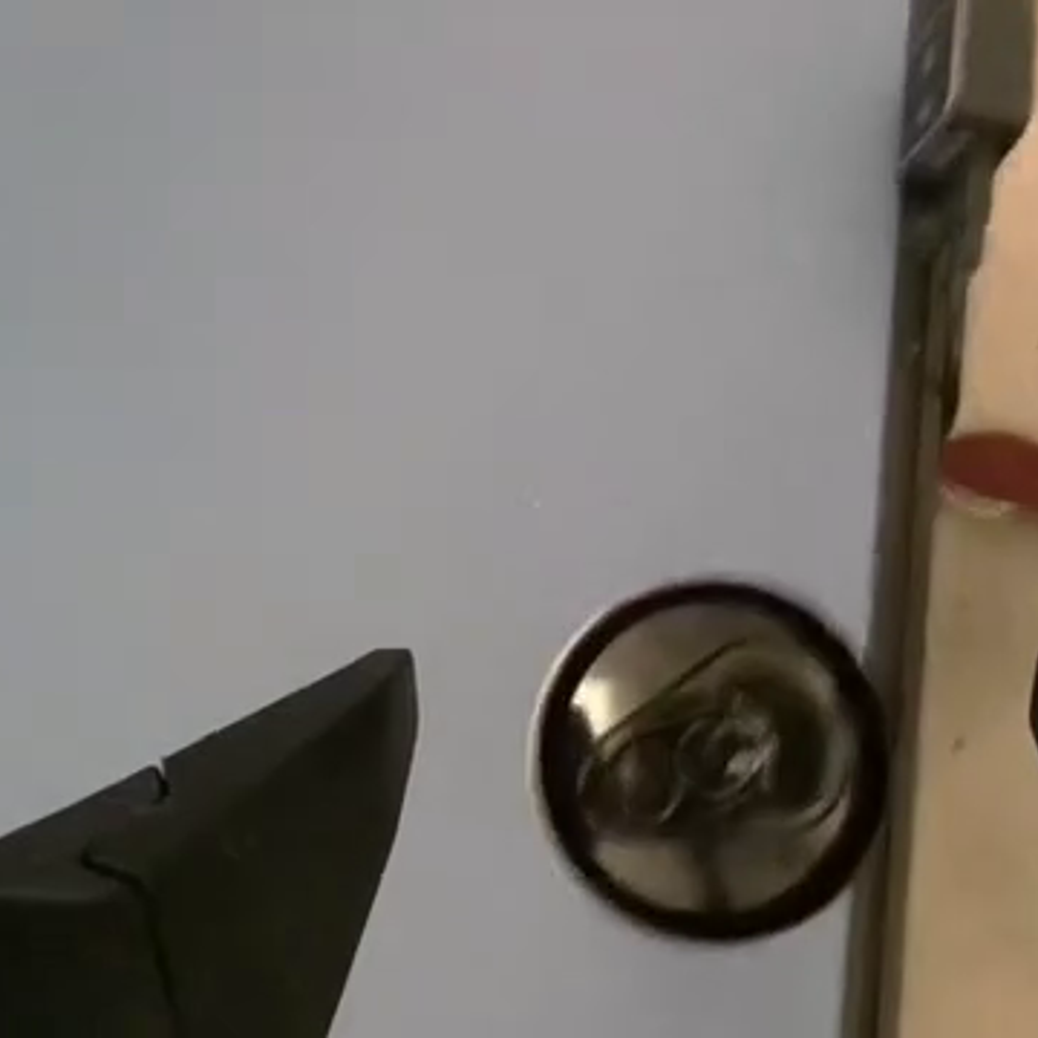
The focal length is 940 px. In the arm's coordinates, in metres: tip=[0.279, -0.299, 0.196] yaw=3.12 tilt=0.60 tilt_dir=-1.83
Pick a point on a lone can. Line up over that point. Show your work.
Lone can: at (713, 756)
Going straight down, the gripper lands at: (663, 705)
Offset right in the image ≈ 0.007 m
Offset up in the image ≈ -0.008 m
Image right, in the arm's axes = (cos(yaw), sin(yaw)) = (cos(3.12), sin(3.12)) = (-1.000, 0.022)
Image up, in the arm's axes = (-sin(yaw), cos(yaw)) = (-0.022, -1.000)
Move = offset right × image right + offset up × image up = 0.007 × (-1.000, 0.022) + (-0.008) × (-0.022, -1.000) = (-0.007, 0.008) m
Goal = tip + move = (0.279, -0.299) + (-0.007, 0.008) = (0.272, -0.291) m
Length of the move = √((-0.007)² + 0.008²) = 0.011 m
Lined up already (within 0.02 m)? 0.011 < 0.02, so yes
